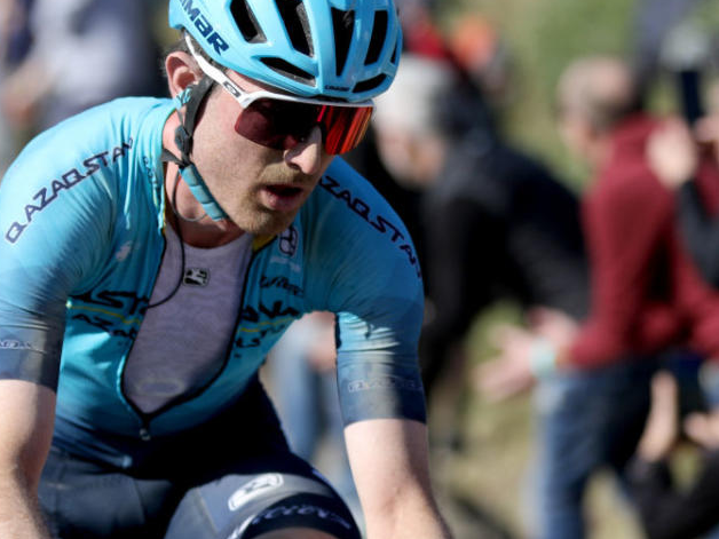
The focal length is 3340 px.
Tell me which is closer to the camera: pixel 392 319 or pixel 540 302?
pixel 392 319

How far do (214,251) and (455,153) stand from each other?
7.48 meters

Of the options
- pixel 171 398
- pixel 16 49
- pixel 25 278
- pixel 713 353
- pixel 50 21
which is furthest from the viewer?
pixel 16 49

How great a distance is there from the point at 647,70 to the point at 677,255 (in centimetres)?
1255

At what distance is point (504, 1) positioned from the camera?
34887 mm

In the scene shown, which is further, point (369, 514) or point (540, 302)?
point (540, 302)

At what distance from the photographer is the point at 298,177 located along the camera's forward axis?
6218 millimetres

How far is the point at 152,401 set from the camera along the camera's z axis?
24.0 ft

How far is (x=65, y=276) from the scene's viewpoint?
20.5 feet

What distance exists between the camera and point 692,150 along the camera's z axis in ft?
38.4

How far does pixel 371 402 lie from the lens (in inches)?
263

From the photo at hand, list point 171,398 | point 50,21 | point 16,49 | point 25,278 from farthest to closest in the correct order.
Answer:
point 16,49
point 50,21
point 171,398
point 25,278

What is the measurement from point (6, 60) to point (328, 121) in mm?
20111

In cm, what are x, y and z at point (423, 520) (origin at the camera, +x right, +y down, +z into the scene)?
(13, 49, 659)

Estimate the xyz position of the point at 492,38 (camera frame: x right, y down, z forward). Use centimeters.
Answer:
(105, -182, 2637)

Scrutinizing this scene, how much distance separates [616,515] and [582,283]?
214 inches

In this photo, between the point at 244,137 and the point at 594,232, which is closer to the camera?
the point at 244,137

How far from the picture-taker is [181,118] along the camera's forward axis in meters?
6.45

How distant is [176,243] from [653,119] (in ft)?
27.2

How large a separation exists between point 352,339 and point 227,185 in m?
0.53

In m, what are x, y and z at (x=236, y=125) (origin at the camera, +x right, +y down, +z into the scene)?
(-0.23, -0.27, 6.25)

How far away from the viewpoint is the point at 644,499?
11.7 m

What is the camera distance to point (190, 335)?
23.2 ft
